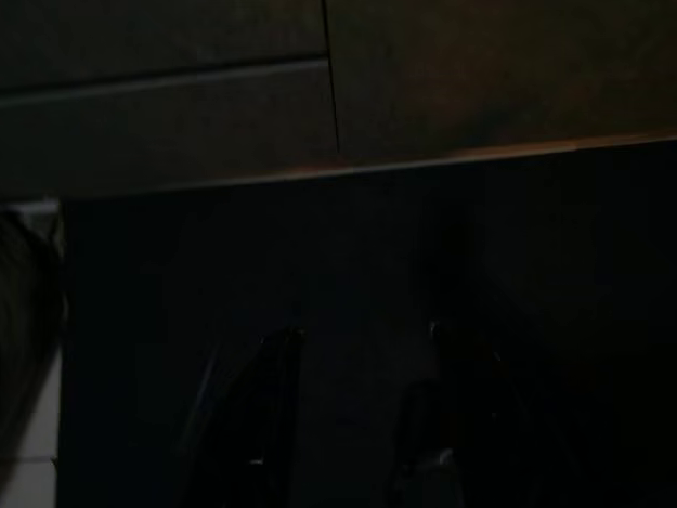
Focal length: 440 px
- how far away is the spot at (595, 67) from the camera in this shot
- 42.7 centimeters
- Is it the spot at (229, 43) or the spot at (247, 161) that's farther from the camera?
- the spot at (247, 161)
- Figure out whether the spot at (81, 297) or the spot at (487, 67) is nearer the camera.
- the spot at (487, 67)
